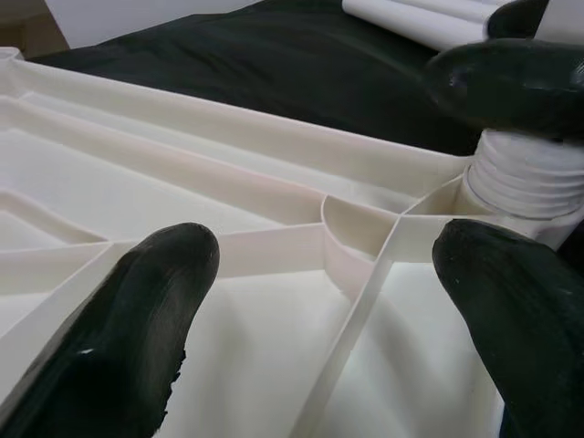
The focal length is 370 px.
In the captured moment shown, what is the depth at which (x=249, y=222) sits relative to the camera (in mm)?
216

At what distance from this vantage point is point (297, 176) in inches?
9.12

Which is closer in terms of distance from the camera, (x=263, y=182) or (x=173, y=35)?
(x=263, y=182)

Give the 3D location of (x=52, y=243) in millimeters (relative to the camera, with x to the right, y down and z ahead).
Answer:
(-150, 15, 222)

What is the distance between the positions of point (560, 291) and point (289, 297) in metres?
0.132

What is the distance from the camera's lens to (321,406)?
141mm

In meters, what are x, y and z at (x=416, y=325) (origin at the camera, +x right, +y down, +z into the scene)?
(0.051, 0.045, 0.156)

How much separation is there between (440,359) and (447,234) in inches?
2.84

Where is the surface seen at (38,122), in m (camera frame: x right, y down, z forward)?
(-0.226, -0.084, 0.316)

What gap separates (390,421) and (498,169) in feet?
0.342

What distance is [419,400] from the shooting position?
13.7 cm

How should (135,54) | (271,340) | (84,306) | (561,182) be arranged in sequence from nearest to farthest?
1. (84,306)
2. (561,182)
3. (271,340)
4. (135,54)

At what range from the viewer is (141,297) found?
65mm

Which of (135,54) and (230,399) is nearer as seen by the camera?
(230,399)

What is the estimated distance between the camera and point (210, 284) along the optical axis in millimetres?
98

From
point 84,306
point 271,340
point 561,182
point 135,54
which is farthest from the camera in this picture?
point 135,54

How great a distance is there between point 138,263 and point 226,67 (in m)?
0.371

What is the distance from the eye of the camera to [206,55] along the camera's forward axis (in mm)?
423

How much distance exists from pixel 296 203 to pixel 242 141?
2.97 inches

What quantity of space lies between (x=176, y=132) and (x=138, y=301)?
24.3cm

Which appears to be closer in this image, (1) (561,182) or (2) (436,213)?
(1) (561,182)

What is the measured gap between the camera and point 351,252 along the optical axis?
17.4cm

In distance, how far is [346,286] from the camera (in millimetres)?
174
